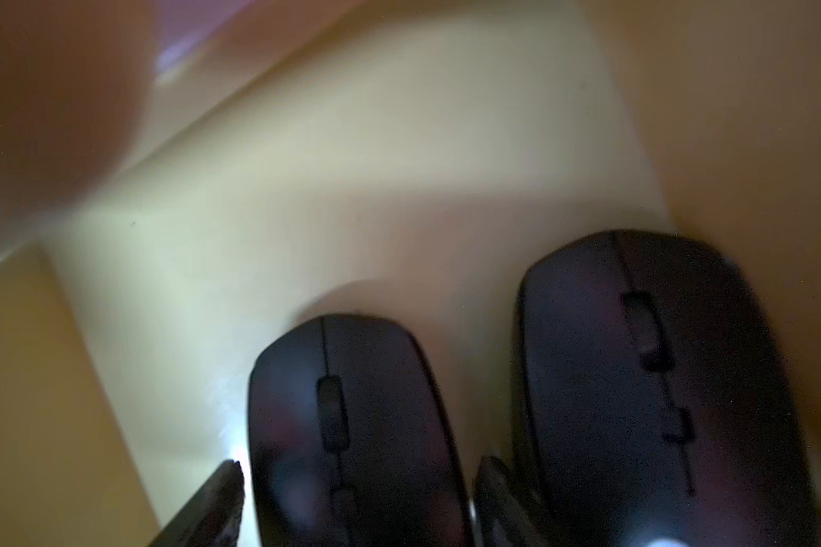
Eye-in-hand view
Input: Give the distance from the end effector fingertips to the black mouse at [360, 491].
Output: About 1.3 centimeters.
